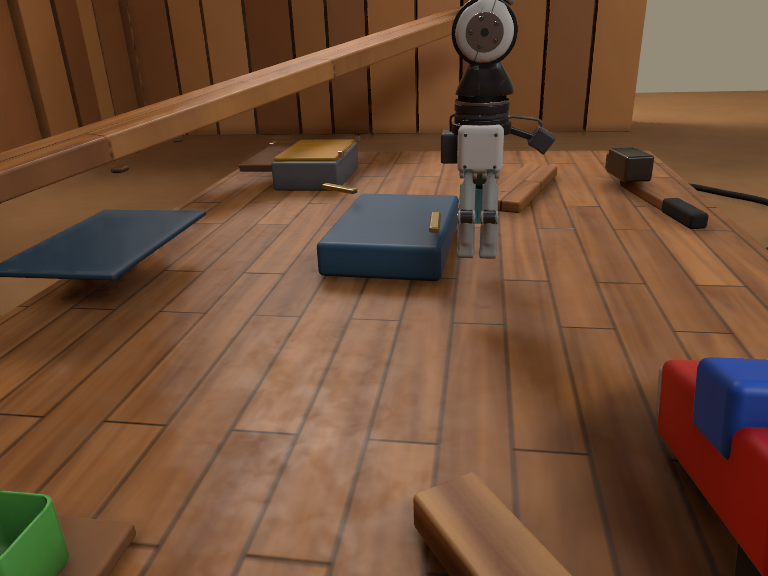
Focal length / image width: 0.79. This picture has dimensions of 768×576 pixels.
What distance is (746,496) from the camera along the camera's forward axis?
0.33m

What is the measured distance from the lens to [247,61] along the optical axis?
8.088ft

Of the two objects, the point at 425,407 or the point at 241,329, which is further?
the point at 241,329

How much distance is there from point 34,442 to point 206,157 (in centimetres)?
179.0

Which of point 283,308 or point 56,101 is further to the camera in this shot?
point 56,101

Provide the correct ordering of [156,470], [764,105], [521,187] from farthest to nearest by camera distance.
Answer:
[764,105]
[521,187]
[156,470]

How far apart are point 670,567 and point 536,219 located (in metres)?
0.72

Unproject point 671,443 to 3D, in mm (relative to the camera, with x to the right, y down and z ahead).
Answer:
(212, 115, 451)

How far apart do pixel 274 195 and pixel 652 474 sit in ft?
3.12

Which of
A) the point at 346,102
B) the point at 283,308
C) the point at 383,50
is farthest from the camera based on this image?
the point at 346,102

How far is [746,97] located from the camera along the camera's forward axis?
10.209 feet

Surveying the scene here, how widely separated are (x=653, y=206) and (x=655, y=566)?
32.67 inches

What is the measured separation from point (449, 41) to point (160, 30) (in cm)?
116.4

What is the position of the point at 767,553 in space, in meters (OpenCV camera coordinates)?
(0.189, 0.131, 0.302)

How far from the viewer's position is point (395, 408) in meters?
0.55

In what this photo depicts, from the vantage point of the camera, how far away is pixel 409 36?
5.438 ft

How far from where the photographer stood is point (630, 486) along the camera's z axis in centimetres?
45.2

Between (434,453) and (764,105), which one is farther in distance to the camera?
(764,105)

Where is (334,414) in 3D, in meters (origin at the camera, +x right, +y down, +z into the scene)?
(-0.044, 0.113, 0.547)

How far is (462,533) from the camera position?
0.38 metres

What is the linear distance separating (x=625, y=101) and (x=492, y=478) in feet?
7.21

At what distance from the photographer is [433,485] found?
46.0 centimetres

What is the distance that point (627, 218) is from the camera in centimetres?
103.0
